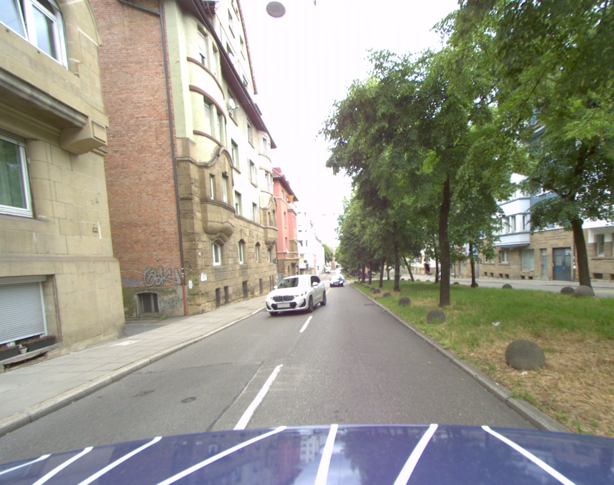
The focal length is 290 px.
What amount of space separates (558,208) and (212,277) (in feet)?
48.5

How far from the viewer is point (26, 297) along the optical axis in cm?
690

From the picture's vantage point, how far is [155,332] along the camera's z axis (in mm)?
10548

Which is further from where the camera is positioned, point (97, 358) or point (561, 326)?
point (97, 358)

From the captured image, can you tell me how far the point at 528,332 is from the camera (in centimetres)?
552

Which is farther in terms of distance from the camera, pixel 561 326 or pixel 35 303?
pixel 35 303

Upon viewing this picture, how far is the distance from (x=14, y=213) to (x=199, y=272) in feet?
23.5

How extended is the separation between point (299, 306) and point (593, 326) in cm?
874

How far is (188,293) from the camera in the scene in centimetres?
1382

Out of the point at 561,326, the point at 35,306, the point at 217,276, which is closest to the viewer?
the point at 561,326

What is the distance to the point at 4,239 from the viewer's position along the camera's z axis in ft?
21.1

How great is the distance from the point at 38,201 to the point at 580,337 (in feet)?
37.8

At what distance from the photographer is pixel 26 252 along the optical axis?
6.82 m

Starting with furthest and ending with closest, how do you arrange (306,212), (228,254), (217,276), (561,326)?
(306,212), (228,254), (217,276), (561,326)

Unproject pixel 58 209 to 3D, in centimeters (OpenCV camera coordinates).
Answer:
(-582, -72, 773)

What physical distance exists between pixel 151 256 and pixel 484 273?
120 ft

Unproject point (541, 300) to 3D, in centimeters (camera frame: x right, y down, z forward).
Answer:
(823, 199, 938)

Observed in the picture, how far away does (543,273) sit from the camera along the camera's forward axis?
81.5 ft

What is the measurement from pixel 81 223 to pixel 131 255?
6.46m

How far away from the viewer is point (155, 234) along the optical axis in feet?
47.2

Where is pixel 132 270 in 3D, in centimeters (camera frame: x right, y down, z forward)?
(-792, 139, 1423)

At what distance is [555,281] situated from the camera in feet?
74.5
